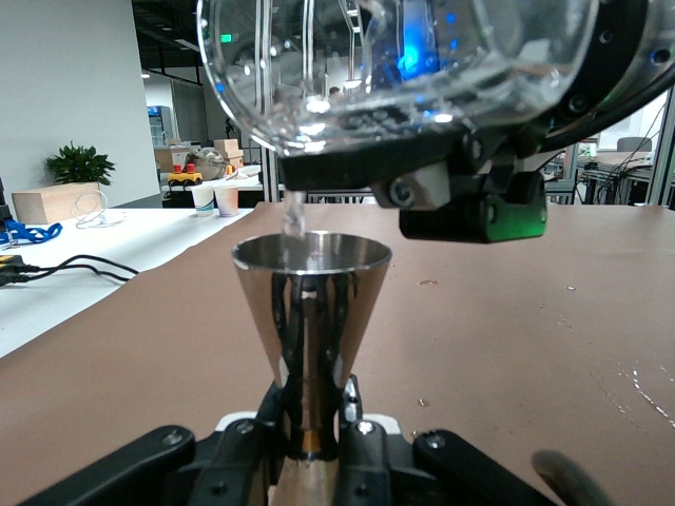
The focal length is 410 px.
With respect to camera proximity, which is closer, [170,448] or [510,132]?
[170,448]

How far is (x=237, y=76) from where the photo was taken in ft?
0.446

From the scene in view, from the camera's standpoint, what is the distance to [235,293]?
59.8 cm

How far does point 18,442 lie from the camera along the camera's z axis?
0.311 metres

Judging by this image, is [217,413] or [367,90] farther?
[217,413]

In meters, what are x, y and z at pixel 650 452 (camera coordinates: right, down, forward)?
(0.219, 0.139, 0.288)

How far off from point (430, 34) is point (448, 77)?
1.5 cm

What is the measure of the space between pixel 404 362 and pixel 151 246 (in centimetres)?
69.9

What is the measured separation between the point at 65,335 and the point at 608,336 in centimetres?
62.1

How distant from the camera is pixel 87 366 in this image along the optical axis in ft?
1.356

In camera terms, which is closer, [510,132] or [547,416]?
[510,132]

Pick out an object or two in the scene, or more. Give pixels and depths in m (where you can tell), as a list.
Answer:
- clear cup (391, 64)
- conical grey bowl (310, 300): 0.099 m

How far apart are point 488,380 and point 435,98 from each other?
0.315m

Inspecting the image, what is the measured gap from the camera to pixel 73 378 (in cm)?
39.1

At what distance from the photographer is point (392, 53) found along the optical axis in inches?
5.22

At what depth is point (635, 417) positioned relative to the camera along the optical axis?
0.322m

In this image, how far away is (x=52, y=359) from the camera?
426 millimetres

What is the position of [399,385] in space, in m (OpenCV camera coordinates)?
(0.053, 0.117, 0.372)
